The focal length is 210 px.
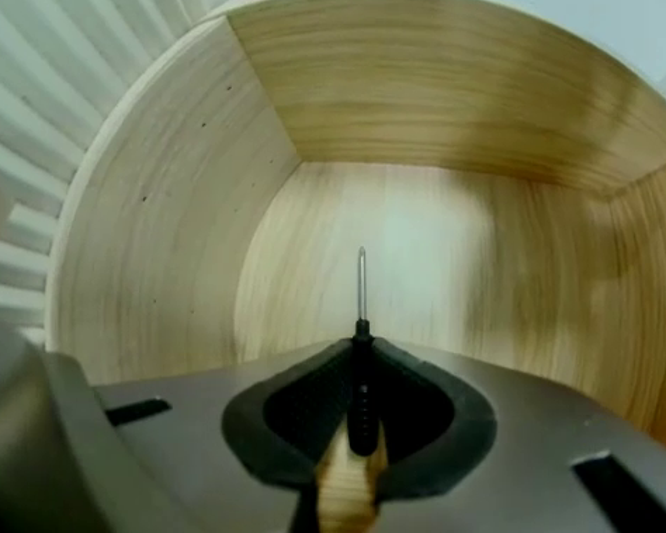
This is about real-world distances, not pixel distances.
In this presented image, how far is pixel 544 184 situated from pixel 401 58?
139 mm

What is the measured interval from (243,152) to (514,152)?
0.15 metres

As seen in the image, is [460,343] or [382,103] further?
[460,343]

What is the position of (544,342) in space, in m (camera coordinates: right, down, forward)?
(0.129, 0.053, 0.093)

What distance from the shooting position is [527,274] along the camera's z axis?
0.327ft

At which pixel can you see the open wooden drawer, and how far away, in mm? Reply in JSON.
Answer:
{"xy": [478, 134], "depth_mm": 82}

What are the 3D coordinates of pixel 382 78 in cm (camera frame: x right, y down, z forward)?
(1.8, -7.5, 6.4)

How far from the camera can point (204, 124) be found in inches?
2.68

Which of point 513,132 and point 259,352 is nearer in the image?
point 513,132

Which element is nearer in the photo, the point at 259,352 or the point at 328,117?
the point at 328,117

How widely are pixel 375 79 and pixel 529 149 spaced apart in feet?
0.32

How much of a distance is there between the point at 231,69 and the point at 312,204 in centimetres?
8.6

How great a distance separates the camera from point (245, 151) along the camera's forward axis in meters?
0.10

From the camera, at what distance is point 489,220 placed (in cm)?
10.8

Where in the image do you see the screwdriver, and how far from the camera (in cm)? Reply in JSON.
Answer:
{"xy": [361, 300], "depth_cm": 11.9}

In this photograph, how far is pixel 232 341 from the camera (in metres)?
0.13

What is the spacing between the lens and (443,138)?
0.09 metres

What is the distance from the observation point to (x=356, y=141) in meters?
0.11

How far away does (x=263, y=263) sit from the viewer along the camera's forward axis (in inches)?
5.25
